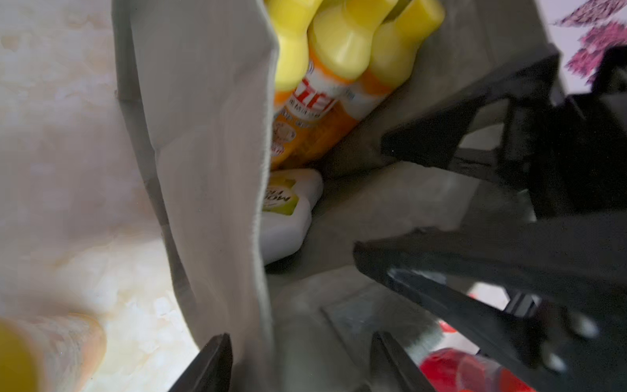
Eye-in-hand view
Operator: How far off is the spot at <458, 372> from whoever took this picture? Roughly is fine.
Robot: 21 cm
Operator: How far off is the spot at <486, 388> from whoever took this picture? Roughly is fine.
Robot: 20 cm
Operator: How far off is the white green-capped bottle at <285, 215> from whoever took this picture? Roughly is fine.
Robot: 21 cm
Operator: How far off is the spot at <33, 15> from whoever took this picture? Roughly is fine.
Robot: 27 cm
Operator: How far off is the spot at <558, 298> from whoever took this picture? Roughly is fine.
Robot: 7 cm
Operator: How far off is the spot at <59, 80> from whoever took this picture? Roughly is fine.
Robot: 26 cm
